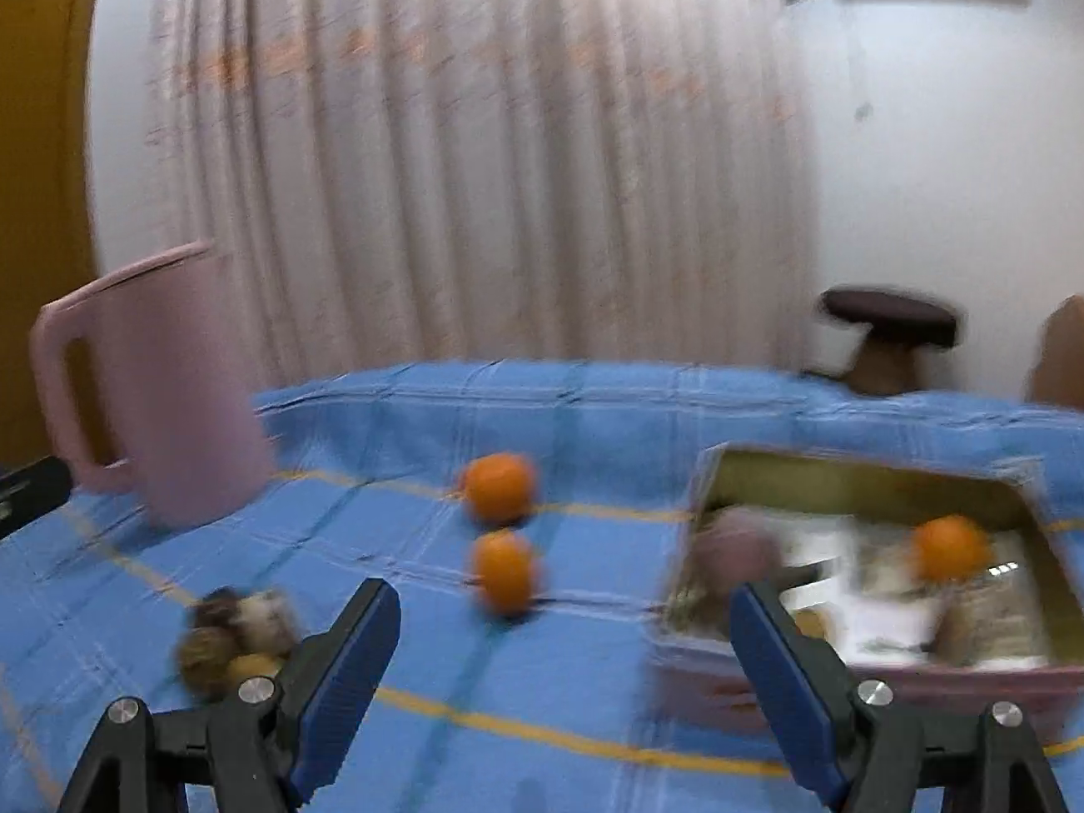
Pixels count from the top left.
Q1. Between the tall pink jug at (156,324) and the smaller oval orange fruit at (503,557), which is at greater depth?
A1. The tall pink jug.

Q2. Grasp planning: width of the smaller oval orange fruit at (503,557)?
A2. 3.0 centimeters.

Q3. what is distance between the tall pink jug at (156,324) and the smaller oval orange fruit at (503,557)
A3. 30.7 centimeters.

